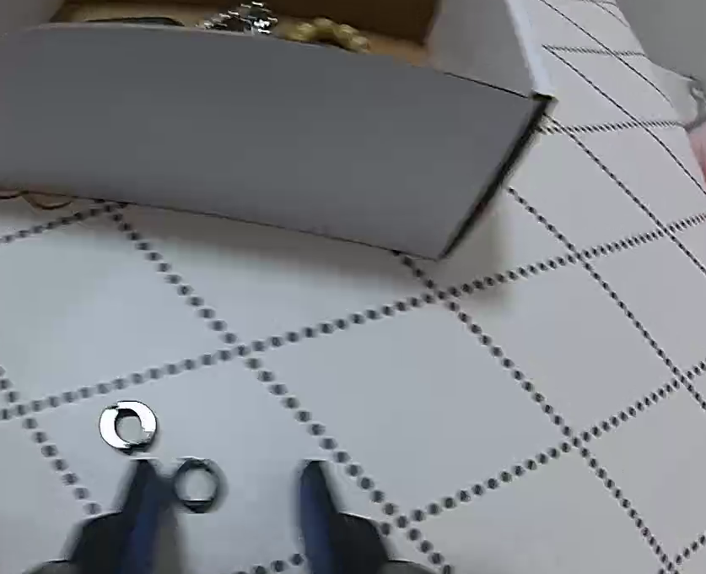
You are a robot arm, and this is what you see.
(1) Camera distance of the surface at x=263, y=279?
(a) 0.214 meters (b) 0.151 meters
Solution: b
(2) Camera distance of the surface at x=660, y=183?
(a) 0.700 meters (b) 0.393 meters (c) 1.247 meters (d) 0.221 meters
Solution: d
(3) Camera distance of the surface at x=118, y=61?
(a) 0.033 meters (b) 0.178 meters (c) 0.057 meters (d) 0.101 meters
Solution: d
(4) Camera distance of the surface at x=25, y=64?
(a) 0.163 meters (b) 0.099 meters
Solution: b
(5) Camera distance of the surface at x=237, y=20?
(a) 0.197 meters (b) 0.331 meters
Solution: a
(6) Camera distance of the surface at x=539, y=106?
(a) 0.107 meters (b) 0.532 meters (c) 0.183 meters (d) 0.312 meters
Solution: a
